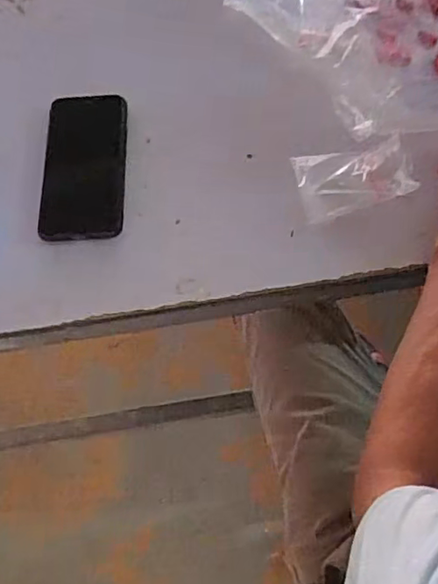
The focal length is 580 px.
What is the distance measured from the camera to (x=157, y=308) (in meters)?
0.515

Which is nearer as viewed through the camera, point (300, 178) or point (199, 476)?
point (300, 178)

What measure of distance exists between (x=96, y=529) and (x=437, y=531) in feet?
3.463

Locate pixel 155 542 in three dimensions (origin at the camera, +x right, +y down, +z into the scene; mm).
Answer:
(-127, 508, 1192)

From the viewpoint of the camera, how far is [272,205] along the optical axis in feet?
1.802

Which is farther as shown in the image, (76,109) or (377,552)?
(76,109)

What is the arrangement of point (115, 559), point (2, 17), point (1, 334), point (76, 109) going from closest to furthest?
point (1, 334) < point (76, 109) < point (2, 17) < point (115, 559)

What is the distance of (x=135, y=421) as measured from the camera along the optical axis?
1.119m

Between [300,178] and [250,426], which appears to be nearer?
[300,178]

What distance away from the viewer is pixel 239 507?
1.193 meters

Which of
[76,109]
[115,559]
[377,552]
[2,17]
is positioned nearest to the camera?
[377,552]

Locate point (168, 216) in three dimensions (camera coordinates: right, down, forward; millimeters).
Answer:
(-47, -72, 551)

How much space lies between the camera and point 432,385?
421 millimetres

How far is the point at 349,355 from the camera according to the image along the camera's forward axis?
25.83 inches

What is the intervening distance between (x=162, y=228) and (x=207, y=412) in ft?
2.104

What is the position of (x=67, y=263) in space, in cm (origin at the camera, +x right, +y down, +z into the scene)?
(-13.7, -2.6, 53.9)

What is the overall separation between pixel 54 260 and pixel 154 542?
0.843m

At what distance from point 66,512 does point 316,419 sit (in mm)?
855

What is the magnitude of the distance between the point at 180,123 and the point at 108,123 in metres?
0.073

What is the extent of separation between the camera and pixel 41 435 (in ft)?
3.637

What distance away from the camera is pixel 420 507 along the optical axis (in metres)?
0.326

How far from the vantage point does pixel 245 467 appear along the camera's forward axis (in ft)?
3.932

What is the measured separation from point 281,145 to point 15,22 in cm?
36.3
